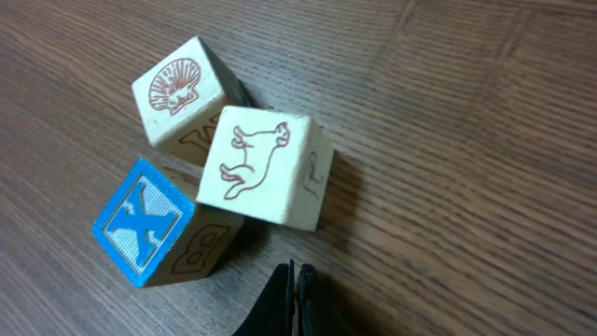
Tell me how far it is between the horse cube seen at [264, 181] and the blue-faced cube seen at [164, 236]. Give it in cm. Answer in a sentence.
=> My estimate is 3.4 cm.
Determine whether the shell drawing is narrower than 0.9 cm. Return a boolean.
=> False
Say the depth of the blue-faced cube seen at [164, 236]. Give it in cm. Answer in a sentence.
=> It's 8.6 cm away.
